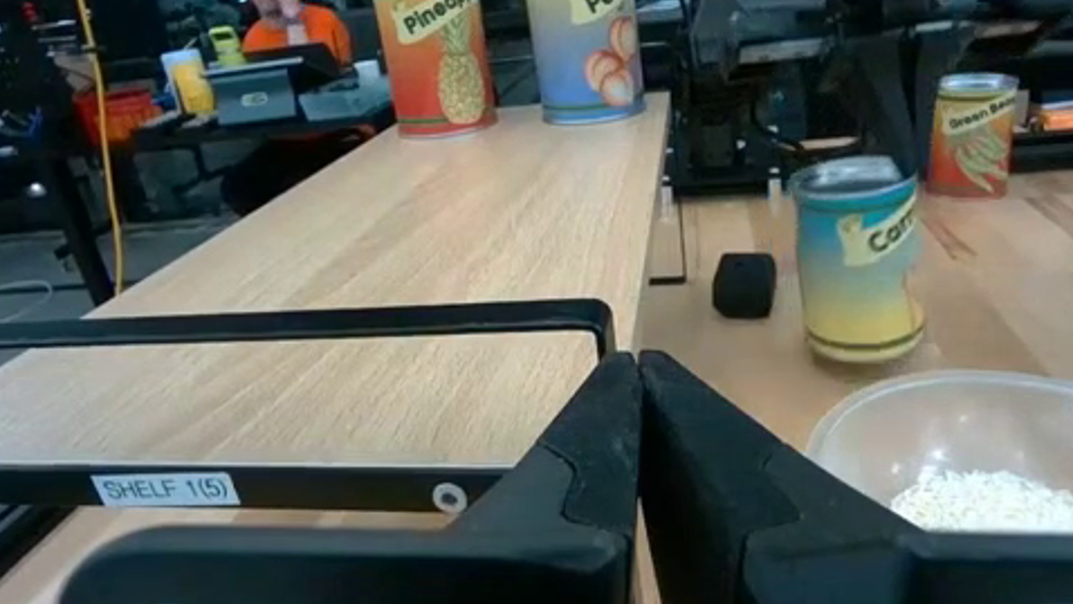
### Gust hitting the pineapple can near (973, 129) on its outward-facing side: would it move right or left in the photo?
Left

### Working up from the photo's lower edge, would the pineapple can near (973, 129) be met sooner than the blue-labelled can near (858, 241)?
No

